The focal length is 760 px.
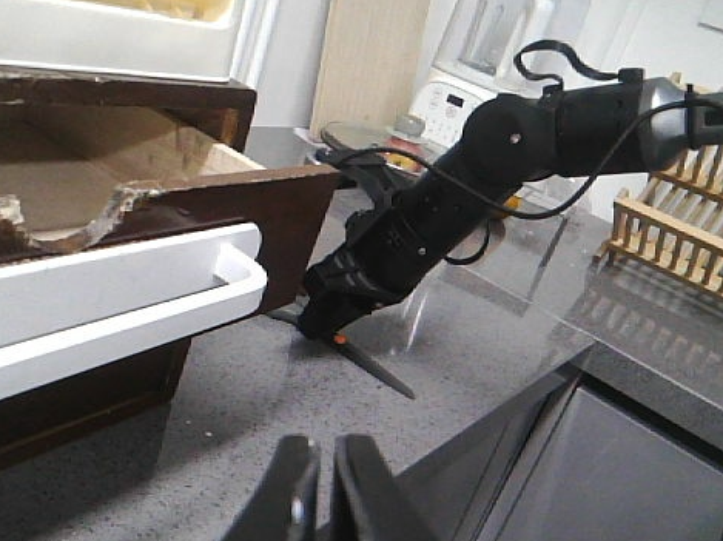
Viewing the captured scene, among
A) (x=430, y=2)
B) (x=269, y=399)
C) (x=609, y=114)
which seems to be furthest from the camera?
(x=430, y=2)

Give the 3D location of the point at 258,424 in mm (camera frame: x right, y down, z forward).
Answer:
(-68, 102, 498)

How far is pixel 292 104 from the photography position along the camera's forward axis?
119.5cm

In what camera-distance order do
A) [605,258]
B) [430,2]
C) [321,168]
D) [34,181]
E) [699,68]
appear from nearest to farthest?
1. [321,168]
2. [34,181]
3. [605,258]
4. [699,68]
5. [430,2]

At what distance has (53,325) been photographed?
254 millimetres

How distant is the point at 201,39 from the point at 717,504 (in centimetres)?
69.9

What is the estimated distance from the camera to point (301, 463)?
0.327ft

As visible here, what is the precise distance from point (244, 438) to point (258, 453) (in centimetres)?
1.5

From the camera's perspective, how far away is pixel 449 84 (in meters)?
1.218

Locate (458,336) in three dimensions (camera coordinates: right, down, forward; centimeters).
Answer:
(9.1, 6.2, 71.8)

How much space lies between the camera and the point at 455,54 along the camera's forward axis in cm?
126.7

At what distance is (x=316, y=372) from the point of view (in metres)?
0.581

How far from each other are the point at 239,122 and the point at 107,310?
167 mm

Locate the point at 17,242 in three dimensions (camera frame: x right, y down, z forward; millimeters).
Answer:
(-107, -9, 233)

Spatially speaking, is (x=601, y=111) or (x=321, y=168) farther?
(x=601, y=111)

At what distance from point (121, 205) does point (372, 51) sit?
3.378 feet

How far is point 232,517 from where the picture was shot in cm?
41.5

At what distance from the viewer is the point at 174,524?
39.6cm

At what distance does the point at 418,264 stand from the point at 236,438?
0.609ft

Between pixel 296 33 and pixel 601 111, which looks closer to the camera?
pixel 601 111

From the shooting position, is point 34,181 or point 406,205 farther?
point 406,205

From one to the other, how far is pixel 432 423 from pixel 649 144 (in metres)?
0.246

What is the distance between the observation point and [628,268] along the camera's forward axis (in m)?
1.081
